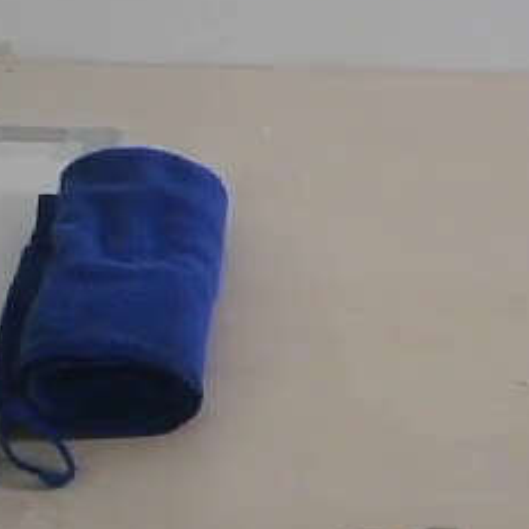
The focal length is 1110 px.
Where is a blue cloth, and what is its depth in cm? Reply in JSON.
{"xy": [98, 349], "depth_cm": 37.8}
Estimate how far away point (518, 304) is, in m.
0.479
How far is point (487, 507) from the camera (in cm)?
37.7
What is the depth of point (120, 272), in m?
0.414
